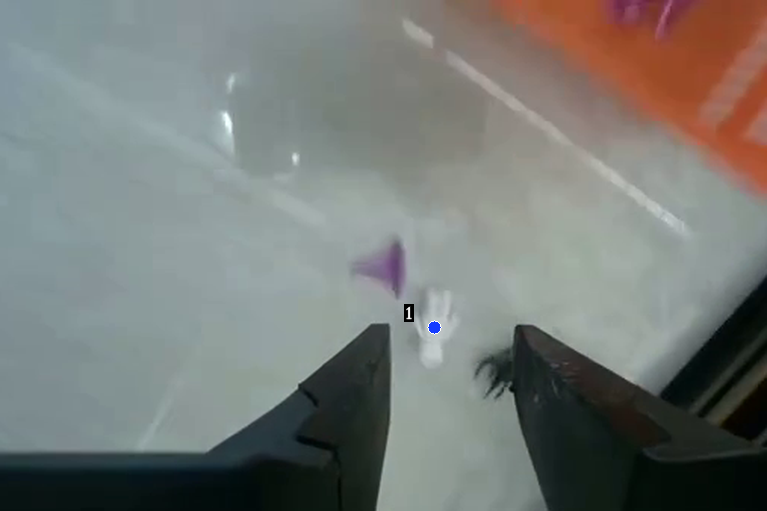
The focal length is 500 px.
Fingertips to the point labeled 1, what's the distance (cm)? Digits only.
12.2
